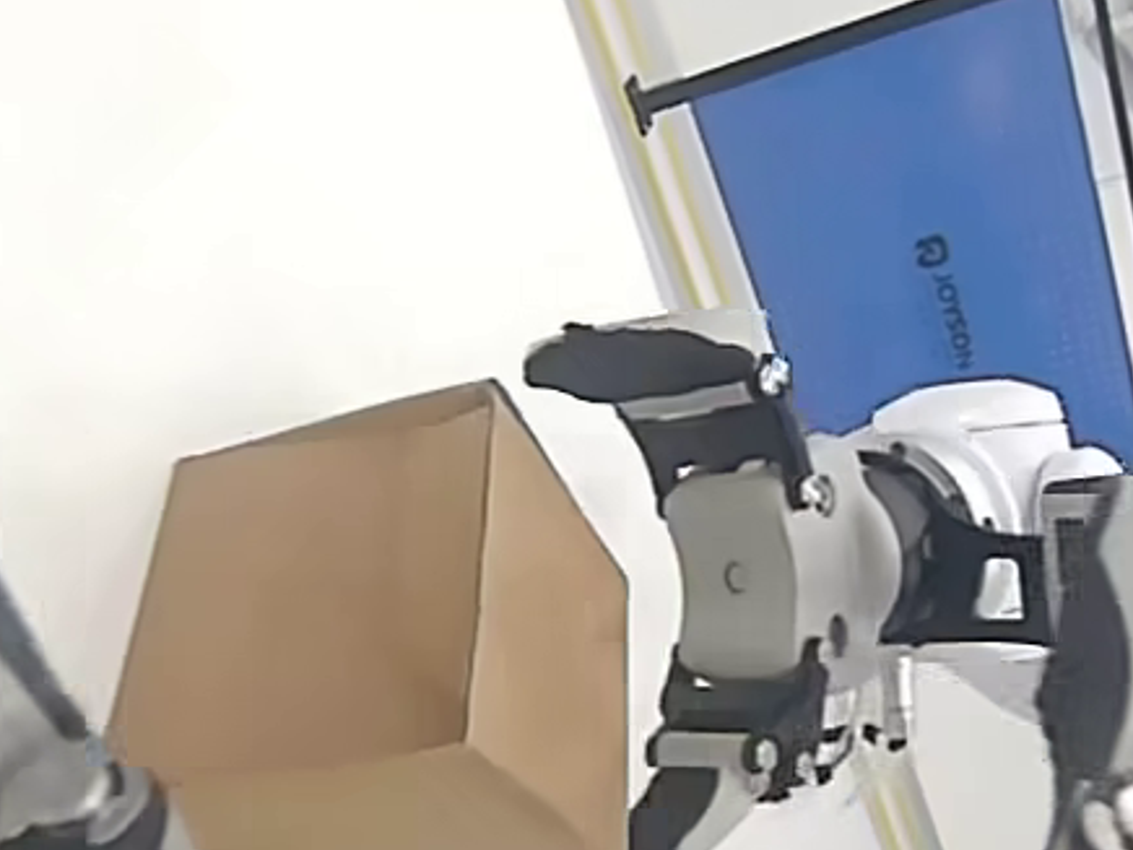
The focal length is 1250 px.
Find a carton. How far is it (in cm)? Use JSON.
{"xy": [359, 687], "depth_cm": 23.7}
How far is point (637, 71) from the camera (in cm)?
312.3
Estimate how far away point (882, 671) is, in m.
0.39
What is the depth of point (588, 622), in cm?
28.5
